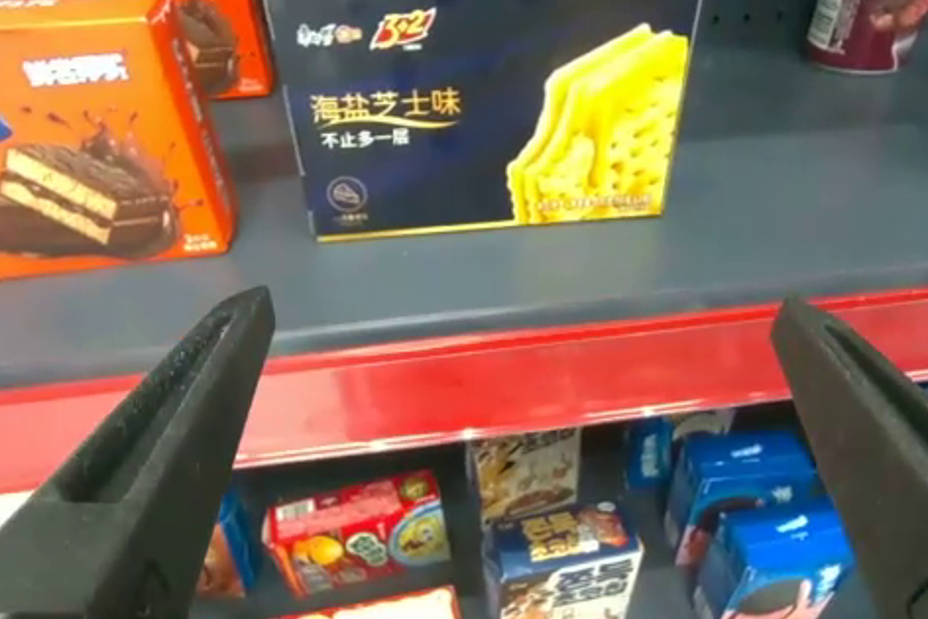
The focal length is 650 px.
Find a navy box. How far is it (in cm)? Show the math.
Location: (482, 97)
Endpoints: (288, 115), (679, 115)
Size in pixels = 679 - 288 = 391 px
True size ≈ 16.0 cm
Distance from the camera = focal length · true size / size in pixels = 650 · 16.0 / 391 = 26.6 cm
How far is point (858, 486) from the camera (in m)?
0.098
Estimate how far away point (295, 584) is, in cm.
51.8
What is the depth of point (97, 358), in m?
0.239
